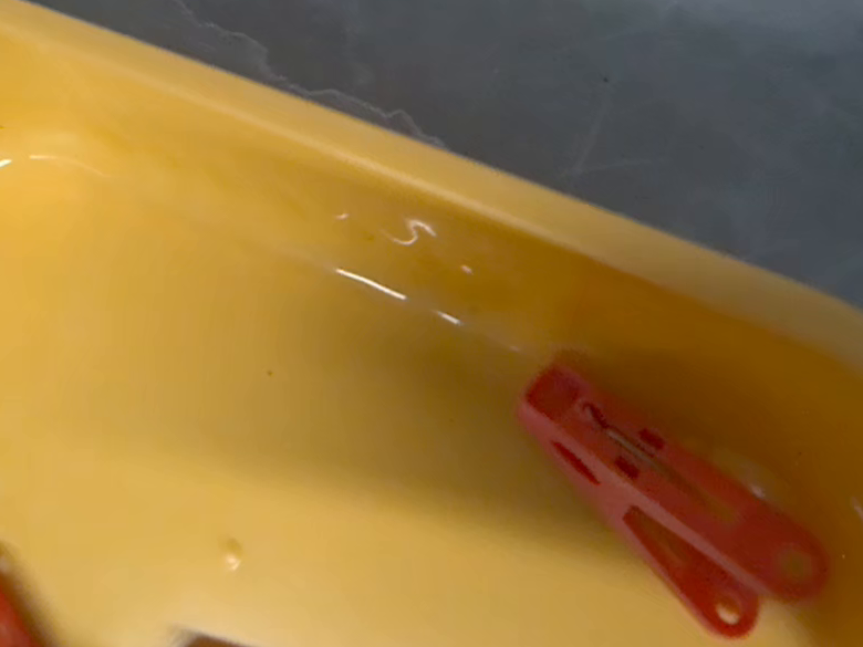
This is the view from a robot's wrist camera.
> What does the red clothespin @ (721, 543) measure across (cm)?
2.0
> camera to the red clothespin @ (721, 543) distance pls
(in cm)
12.8
